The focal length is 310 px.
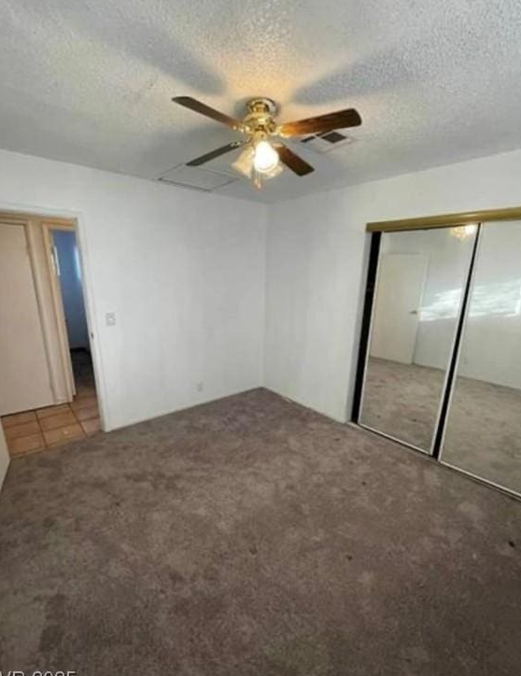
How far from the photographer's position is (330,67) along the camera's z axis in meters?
1.23

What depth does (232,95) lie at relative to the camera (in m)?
1.42

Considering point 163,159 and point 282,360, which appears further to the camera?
point 282,360

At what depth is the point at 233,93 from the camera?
1.40 meters

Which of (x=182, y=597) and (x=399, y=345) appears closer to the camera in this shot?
(x=182, y=597)

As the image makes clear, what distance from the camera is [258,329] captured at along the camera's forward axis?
393 cm

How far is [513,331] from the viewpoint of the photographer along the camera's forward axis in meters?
2.77

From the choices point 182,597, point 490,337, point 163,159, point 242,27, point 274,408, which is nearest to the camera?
point 242,27

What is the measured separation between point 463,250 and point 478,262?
19 centimetres

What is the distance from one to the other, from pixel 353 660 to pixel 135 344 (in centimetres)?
268

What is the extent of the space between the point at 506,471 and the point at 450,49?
2.74 metres

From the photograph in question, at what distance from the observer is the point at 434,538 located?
5.97ft

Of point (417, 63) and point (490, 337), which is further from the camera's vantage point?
point (490, 337)

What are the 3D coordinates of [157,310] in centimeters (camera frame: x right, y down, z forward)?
(-103, -27, 304)

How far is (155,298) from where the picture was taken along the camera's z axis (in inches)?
118

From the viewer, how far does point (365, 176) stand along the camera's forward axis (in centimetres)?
253

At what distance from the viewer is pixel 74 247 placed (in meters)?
5.02

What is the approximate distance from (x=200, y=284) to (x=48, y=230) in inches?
68.2

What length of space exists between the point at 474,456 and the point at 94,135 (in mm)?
3642

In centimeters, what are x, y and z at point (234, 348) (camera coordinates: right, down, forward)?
(-32, 13, 374)

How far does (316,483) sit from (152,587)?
1246mm

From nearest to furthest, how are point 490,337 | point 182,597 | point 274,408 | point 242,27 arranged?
point 242,27 < point 182,597 < point 490,337 < point 274,408

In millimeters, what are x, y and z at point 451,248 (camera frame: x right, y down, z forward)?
(1560, -728, 2516)
